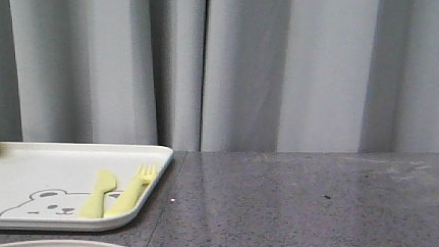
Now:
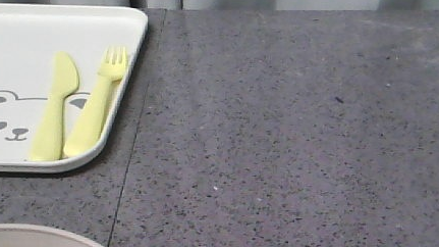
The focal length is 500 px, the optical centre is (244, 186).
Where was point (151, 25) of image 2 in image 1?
[175, 158]
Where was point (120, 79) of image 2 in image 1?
[149, 182]
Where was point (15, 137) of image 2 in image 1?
[64, 212]
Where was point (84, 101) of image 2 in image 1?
[119, 194]
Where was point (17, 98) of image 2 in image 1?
[66, 193]
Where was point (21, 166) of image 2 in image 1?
[70, 224]
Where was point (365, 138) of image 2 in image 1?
[349, 216]
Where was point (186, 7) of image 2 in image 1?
[203, 150]
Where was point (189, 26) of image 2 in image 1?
[206, 159]
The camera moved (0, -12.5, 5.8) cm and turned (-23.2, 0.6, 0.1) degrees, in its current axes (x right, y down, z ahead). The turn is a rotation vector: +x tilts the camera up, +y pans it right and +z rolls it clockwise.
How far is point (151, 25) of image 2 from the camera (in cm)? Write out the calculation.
In image 1: (175, 158)
Lens distortion: small
Corrected for the turn = (175, 158) rotated by (23.2, -0.6, -0.1) degrees = (161, -62)
Shift in y = -62 - 25 = -87 px
Pixels from centre = -62 - 186 = -248 px
Depth = (focal length · move down - pixels from centre · move ahead) / shift = (500 · (-12.5) - (-248) · 5.8) / (-87) = (-6250 - (-1438.4)) / (-87) = -4811.6 / (-87) = 55.3 cm
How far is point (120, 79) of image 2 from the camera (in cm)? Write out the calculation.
In image 1: (149, 182)
Lens distortion: small
Corrected for the turn = (149, 182) rotated by (23.2, -0.6, -0.1) degrees = (134, -33)
Shift in y = -33 - 79 = -112 px
Pixels from centre = -33 - 186 = -219 px
Depth = (focal length · move down - pixels from centre · move ahead) / shift = (500 · (-12.5) - (-219) · 5.8) / (-112) = (-6250 - (-1270.2)) / (-112) = -4979.8 / (-112) = 44.5 cm
